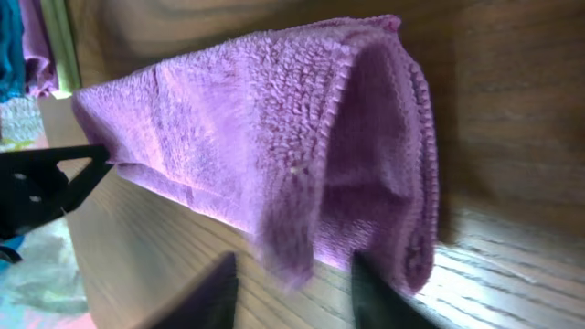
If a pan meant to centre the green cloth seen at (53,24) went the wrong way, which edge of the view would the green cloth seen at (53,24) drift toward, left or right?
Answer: Left.
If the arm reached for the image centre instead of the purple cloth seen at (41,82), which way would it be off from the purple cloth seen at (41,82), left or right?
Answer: Right.
